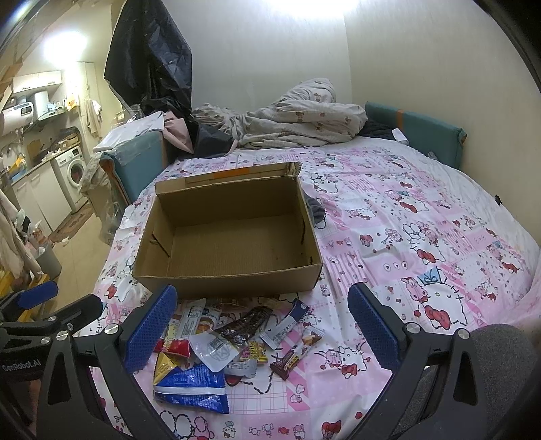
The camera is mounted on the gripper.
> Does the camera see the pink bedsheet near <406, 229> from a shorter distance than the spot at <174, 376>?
Nope.
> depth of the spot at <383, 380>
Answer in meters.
Approx. 0.178 meters.
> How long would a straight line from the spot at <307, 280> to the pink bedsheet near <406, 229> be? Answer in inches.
Approx. 11.5 inches.
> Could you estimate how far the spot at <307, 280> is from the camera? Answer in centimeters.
Approx. 29.9 centimeters.
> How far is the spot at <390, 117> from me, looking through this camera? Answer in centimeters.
Approx. 104.8 centimeters.
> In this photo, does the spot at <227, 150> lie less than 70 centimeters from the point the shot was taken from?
Nope.
